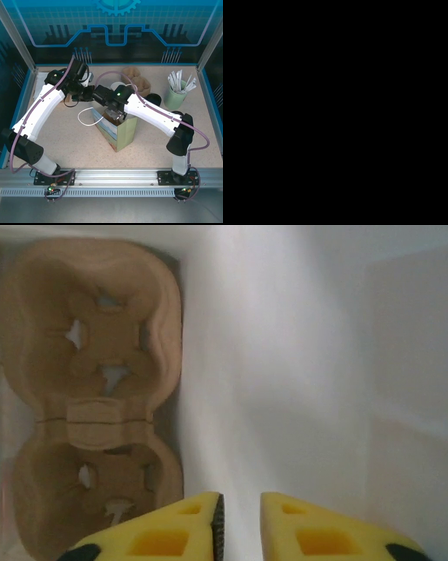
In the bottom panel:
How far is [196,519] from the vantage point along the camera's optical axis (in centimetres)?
7.4

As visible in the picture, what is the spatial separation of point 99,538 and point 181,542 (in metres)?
0.016

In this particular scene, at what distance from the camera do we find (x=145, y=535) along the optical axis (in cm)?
7.1

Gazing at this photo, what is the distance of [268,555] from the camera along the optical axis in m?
0.074

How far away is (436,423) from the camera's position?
0.197ft

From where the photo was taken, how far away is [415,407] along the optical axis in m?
0.064

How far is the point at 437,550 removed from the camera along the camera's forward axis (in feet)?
0.199

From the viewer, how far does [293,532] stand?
0.068 meters

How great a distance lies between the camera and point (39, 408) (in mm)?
172

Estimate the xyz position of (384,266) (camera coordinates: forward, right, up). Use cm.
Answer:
(6.7, 3.3, 2.6)

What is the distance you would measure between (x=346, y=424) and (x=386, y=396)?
14mm

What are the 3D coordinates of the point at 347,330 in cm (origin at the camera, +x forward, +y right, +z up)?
(7.8, 2.9, 1.5)

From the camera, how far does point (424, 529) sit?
63 mm

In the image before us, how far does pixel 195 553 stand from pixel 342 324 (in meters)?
0.059

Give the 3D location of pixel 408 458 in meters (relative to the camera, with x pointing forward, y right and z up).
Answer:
(0.066, 0.036, -0.013)

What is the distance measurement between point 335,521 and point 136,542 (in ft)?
0.133

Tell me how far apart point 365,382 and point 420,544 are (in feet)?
0.110

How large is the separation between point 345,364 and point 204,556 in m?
0.052
